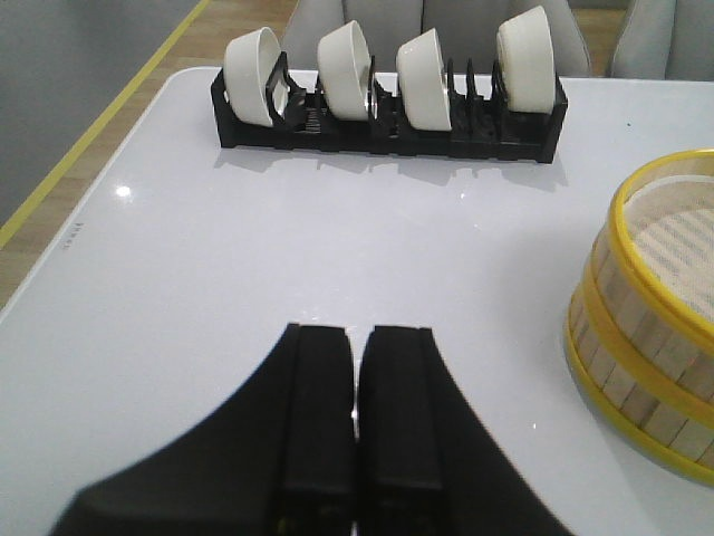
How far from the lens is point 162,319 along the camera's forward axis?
47.5 cm

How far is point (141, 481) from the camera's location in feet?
0.213

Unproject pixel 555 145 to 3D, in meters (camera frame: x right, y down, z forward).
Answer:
(0.227, -0.112, 0.632)

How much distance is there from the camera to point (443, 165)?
64.6cm

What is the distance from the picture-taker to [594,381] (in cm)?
40.8

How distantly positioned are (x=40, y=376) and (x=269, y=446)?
436mm

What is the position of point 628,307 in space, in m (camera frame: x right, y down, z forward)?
(0.173, 0.041, 0.353)

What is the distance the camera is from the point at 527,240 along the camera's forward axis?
1.806 ft

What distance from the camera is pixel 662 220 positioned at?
16.53 inches

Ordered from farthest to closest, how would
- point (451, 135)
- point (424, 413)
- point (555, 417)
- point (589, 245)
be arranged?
point (451, 135) > point (589, 245) > point (555, 417) > point (424, 413)

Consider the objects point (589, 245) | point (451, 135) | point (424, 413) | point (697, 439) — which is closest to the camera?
point (424, 413)

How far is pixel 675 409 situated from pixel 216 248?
403mm

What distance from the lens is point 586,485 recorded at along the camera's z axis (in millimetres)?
371

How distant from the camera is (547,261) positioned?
529mm

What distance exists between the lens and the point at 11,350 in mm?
451

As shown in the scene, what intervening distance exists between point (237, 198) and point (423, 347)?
52.0 cm

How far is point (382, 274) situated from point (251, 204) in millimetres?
173

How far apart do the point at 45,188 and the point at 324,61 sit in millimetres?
1624

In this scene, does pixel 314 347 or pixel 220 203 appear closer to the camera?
pixel 314 347

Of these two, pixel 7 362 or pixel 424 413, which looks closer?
pixel 424 413

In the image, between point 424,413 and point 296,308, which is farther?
point 296,308

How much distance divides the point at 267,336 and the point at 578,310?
0.827ft

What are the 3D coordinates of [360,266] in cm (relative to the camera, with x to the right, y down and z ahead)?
(0.3, 2.2, 52.3)
